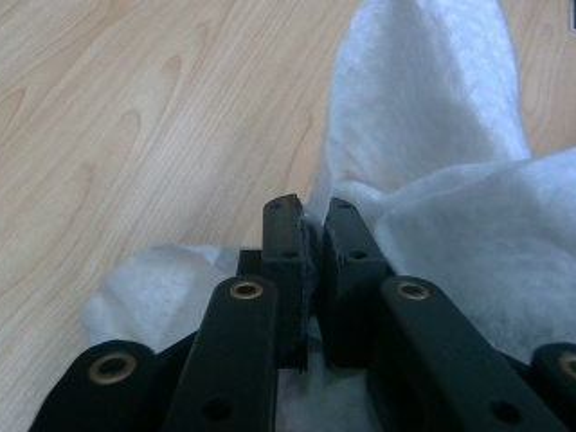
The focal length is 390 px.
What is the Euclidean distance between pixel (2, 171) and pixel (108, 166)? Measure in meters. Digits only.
0.053

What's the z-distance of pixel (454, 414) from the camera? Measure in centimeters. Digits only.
4.7

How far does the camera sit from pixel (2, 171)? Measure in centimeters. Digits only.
19.4

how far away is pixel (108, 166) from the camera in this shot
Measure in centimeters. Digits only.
20.5

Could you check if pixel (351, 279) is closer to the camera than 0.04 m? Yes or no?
No.

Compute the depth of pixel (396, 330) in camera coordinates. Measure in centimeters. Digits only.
6.5

